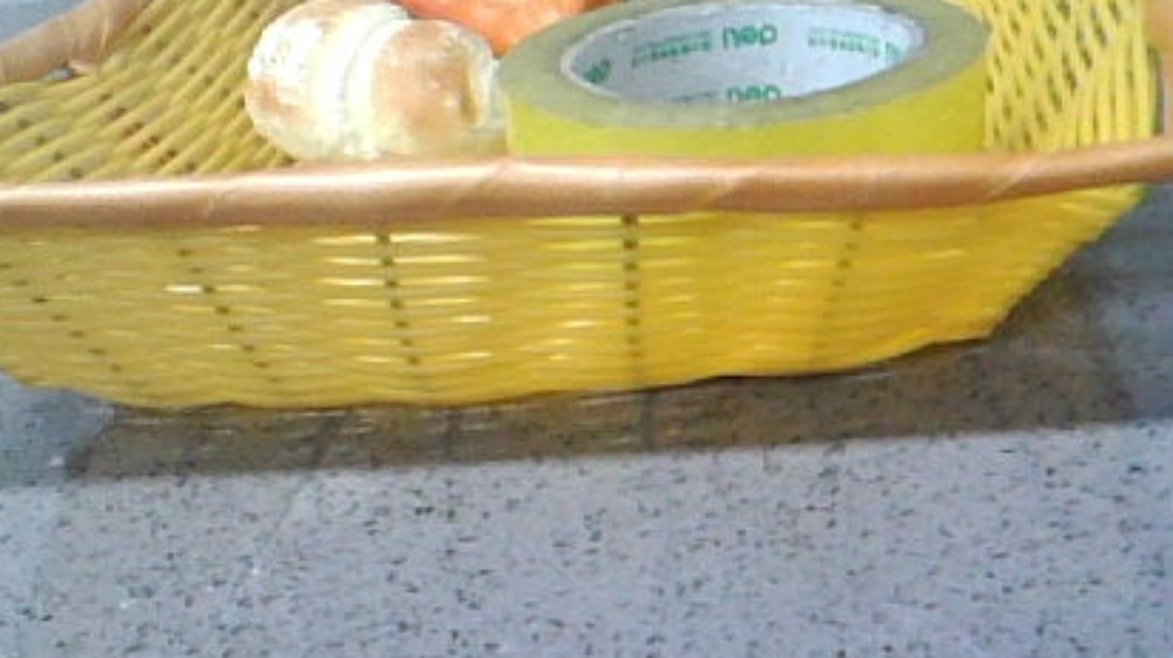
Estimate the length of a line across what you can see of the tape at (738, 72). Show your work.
Real span ≈ 10.5 cm
Edges: (502, 80), (983, 64)
Apparent span = √((983 - 502)² + (80 - 64)²) = 481 px
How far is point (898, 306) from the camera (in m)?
0.292
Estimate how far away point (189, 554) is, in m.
0.275
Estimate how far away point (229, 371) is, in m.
0.303
